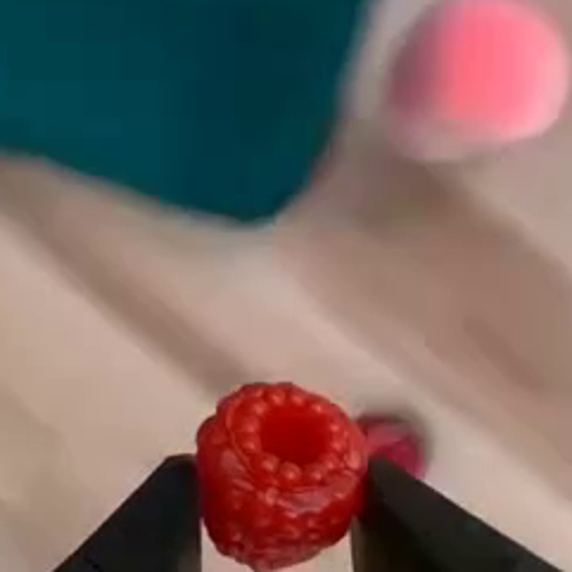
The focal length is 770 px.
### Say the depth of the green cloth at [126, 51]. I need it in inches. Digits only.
7

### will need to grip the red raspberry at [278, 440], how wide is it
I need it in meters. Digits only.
0.02

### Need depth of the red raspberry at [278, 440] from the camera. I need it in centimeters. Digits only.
10

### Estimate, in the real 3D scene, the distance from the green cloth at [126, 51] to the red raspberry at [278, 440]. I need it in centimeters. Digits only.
12

